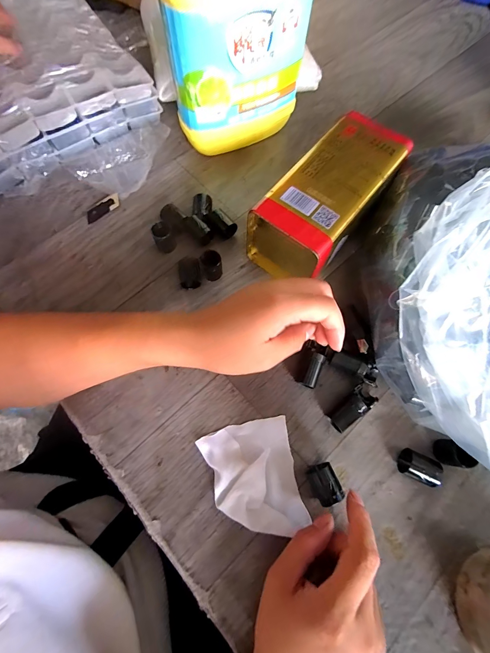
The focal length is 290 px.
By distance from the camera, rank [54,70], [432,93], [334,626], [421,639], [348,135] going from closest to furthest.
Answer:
[334,626], [421,639], [348,135], [54,70], [432,93]

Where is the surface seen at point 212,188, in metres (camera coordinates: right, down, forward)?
(-0.041, -0.173, 0.368)

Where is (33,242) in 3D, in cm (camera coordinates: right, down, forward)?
(-24.0, -9.5, 33.3)

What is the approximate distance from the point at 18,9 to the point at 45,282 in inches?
13.55

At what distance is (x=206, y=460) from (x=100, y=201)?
0.32 meters

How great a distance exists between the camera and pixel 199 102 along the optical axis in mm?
309

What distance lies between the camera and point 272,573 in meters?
0.22

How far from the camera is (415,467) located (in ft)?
0.83

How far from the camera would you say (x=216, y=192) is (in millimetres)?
366

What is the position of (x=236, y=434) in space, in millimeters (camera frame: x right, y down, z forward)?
(-8, 102, 275)

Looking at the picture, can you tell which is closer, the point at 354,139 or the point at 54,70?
the point at 354,139

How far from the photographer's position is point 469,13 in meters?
0.50

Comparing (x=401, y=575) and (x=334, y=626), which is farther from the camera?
(x=401, y=575)

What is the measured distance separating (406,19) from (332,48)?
0.527ft

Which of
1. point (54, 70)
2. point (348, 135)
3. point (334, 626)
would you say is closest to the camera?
point (334, 626)

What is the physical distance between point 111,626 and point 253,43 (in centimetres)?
54.4

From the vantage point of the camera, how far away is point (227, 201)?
0.37 metres

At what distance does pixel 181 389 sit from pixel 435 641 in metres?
0.29

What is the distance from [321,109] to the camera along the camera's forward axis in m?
0.42

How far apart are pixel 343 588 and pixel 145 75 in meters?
0.52

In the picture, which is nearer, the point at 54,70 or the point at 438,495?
the point at 438,495

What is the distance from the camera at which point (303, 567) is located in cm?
20.9

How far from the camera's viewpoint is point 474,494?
10.39 inches
